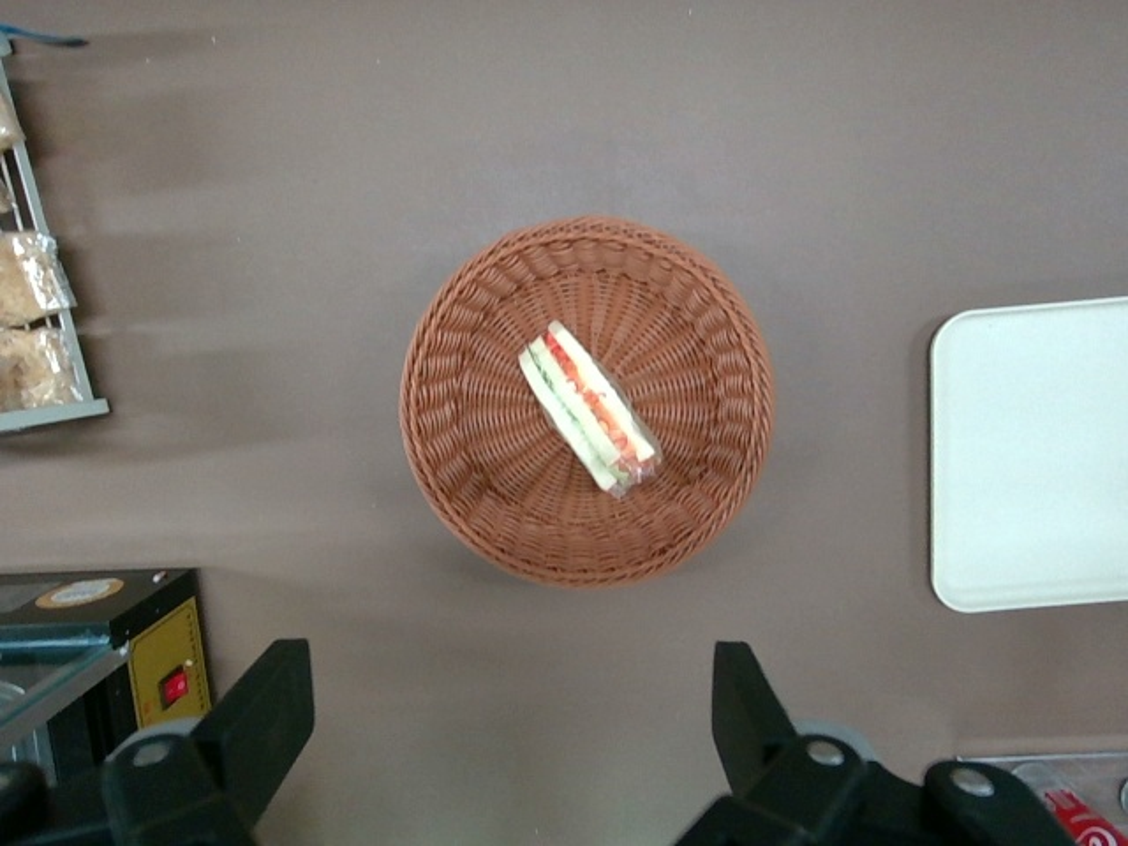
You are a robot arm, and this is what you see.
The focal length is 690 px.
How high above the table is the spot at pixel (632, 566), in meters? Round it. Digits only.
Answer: 0.05
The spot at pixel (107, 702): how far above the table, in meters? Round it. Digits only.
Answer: 0.13
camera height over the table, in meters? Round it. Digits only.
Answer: 0.59
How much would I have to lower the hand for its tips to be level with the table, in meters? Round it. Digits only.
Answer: 0.44
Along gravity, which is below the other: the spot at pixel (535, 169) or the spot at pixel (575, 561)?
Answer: spot at pixel (535, 169)
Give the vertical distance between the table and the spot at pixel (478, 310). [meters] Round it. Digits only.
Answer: 0.03
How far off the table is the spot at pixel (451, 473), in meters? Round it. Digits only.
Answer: 0.03
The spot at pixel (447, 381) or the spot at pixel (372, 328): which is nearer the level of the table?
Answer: spot at pixel (372, 328)
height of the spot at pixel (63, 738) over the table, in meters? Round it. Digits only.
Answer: 0.15
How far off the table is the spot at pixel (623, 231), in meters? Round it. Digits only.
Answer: 0.06
